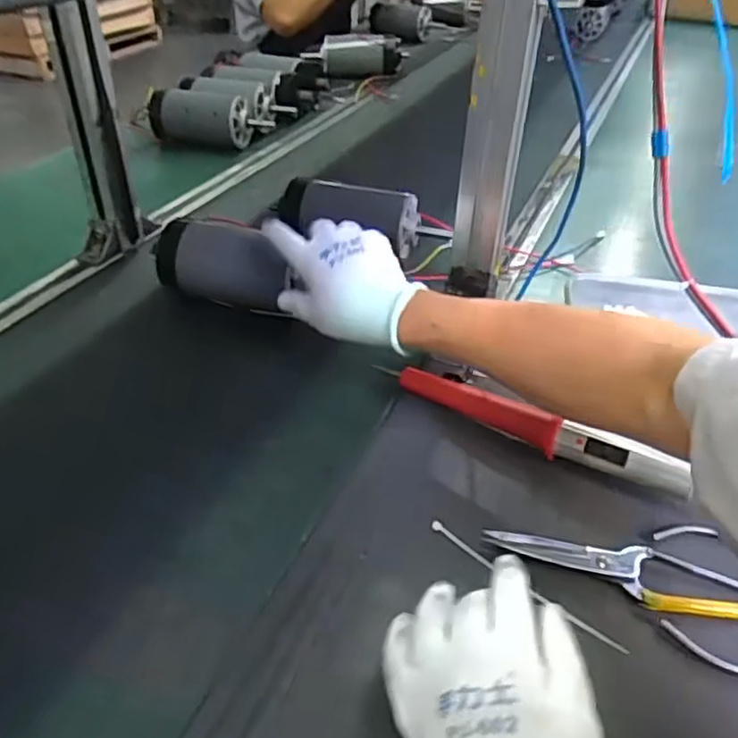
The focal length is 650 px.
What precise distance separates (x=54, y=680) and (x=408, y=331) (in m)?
0.327

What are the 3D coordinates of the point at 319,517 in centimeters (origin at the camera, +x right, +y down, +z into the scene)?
(-3.6, 10.8, 47.2)

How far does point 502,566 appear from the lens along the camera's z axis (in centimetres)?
37.4

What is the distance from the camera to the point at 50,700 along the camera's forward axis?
377 millimetres

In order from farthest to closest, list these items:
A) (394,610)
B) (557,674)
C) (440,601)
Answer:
(394,610), (440,601), (557,674)

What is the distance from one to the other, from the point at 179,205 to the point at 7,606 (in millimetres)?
600

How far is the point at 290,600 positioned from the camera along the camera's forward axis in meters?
0.425

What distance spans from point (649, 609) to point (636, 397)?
143mm

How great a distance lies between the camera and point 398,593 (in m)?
0.434

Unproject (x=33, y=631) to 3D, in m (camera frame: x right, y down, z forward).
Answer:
(-0.211, 0.165, 0.408)

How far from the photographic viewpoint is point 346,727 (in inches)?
14.56

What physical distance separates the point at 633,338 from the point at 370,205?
43.8 centimetres

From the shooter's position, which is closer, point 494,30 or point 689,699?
point 689,699

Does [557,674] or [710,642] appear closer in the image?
[557,674]

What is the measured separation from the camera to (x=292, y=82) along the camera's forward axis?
1177 mm

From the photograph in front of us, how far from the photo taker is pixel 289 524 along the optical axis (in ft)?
1.540

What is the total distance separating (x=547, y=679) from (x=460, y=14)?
6.195ft

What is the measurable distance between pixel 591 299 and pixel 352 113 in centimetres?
74.2

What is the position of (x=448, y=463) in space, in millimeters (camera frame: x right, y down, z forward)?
(64, 76, 524)

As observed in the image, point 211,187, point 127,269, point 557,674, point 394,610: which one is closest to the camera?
point 557,674

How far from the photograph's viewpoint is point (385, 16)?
1.743m

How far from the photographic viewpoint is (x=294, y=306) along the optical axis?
1.912 feet
